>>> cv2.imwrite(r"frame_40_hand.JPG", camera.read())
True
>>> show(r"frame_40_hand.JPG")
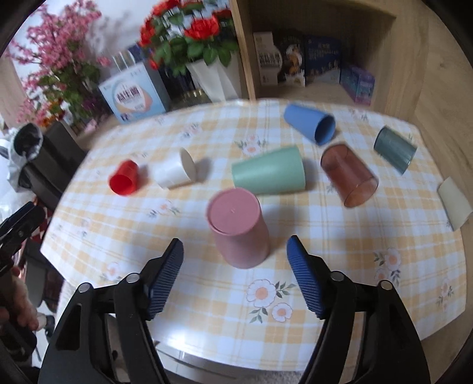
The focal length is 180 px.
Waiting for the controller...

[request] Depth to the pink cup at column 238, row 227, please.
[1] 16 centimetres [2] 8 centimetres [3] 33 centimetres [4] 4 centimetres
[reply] 1
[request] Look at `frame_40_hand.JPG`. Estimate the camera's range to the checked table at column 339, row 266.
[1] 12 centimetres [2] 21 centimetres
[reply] 2
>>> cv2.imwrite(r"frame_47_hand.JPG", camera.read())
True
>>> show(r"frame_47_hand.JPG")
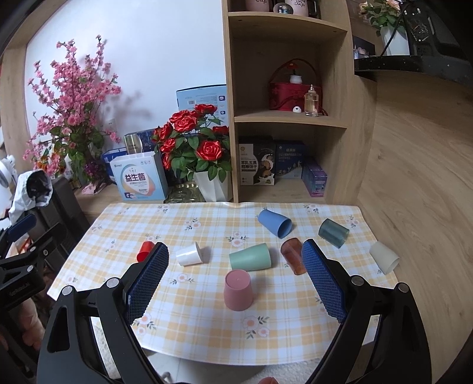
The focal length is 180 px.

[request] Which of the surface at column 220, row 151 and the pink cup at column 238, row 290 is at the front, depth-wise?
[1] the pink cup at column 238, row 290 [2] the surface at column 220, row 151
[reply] 1
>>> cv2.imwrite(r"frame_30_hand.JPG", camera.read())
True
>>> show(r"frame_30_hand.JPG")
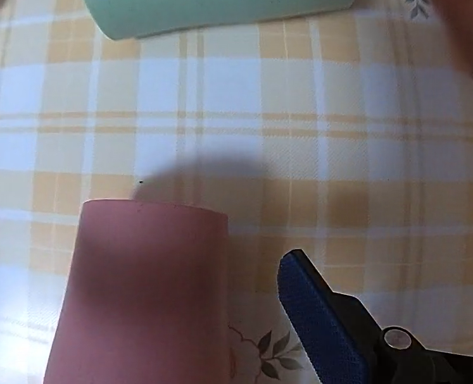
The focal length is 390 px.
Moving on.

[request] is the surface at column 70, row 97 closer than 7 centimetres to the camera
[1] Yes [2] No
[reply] 2
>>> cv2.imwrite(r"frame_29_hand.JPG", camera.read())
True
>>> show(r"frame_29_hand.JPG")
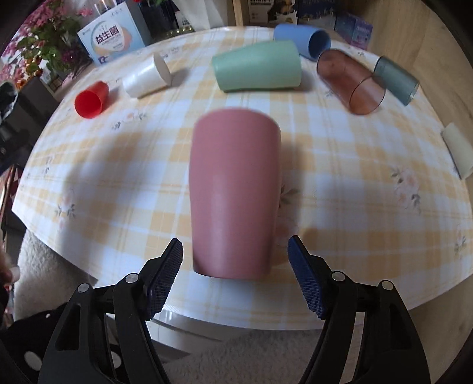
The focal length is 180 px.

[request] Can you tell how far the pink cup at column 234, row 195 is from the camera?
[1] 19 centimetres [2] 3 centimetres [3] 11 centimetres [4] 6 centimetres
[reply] 3
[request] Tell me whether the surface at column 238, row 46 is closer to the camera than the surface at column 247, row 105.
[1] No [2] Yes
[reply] 1
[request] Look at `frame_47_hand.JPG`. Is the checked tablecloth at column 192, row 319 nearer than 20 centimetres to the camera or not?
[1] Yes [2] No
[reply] 2
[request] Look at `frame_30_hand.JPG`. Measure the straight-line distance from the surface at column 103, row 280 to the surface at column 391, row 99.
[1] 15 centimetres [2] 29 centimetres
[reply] 1
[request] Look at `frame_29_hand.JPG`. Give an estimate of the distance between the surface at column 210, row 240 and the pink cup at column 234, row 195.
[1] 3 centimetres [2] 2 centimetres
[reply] 1
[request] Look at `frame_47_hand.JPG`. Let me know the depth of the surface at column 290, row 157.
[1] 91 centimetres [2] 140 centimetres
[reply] 1
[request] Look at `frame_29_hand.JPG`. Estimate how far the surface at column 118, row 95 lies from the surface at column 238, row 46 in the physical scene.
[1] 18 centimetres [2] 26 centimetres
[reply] 2
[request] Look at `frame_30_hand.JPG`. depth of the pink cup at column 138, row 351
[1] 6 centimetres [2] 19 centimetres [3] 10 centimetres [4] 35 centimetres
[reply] 3
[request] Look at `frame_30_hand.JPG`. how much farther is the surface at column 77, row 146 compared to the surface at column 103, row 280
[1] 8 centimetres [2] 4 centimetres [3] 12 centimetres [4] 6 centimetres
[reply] 4
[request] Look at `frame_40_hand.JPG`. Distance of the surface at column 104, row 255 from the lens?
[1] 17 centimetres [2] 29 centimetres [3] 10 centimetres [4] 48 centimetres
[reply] 2
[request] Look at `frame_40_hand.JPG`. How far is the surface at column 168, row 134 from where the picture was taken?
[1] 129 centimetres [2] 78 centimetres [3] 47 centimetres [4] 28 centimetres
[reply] 3
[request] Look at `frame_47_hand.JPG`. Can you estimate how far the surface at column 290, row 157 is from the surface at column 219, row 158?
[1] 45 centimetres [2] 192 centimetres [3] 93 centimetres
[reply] 1
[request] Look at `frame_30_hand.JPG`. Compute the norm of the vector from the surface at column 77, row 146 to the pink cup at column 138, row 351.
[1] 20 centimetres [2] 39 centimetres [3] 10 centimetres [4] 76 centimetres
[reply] 3
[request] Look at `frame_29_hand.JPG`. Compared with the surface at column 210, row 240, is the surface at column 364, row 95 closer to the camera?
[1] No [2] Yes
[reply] 1
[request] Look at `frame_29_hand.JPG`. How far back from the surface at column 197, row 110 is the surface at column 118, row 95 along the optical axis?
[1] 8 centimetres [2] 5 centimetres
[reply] 2
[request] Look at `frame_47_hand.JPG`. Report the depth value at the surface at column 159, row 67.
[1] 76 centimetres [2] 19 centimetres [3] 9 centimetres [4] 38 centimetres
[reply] 1
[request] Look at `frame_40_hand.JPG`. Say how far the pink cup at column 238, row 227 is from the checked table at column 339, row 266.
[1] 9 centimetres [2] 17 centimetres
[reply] 2
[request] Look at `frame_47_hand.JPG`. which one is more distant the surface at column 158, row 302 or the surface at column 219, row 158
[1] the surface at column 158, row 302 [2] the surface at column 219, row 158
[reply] 2
